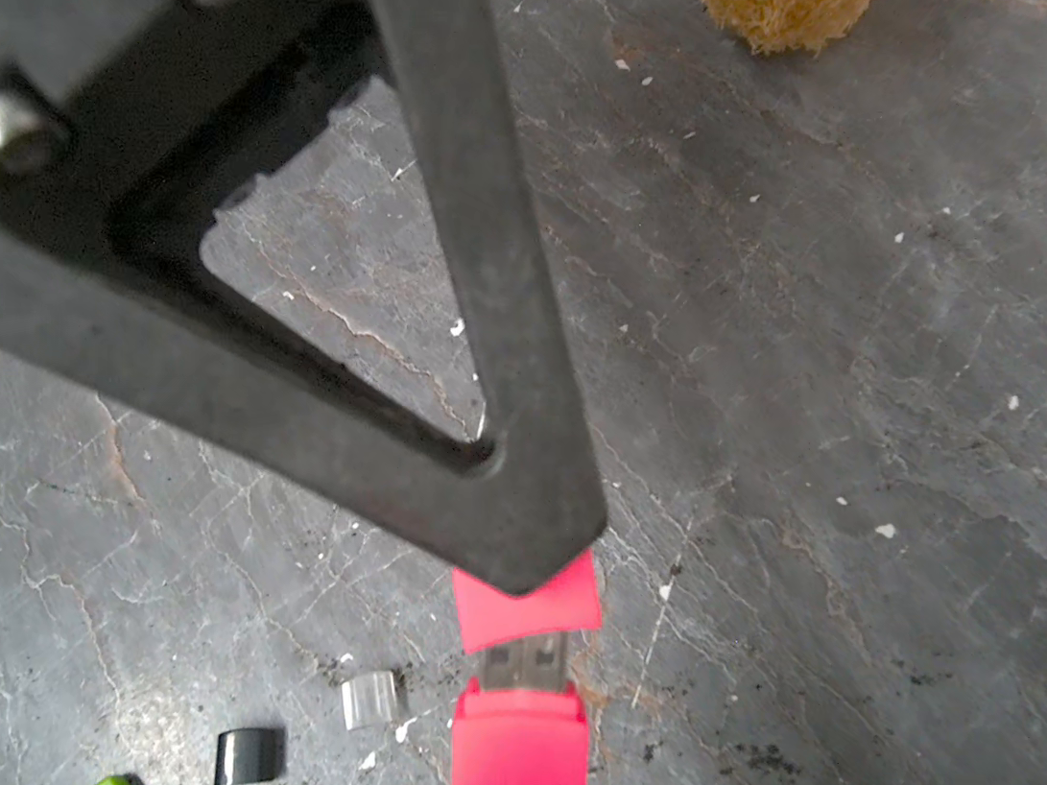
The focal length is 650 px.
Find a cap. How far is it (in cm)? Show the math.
Location: (526, 606)
Opposite edges: (457, 612), (598, 589)
Size in pixels = √((598 - 457)² + (612 - 589)²) = 143 px
True size ≈ 1.8 cm
Distance = focal length × true size / size in pixels = 650 × 1.8 / 143 = 8.2 cm
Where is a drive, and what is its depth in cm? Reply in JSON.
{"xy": [516, 772], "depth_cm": 8.6}
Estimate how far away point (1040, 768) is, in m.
0.20
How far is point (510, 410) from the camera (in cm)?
6.9
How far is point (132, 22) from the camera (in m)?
0.05
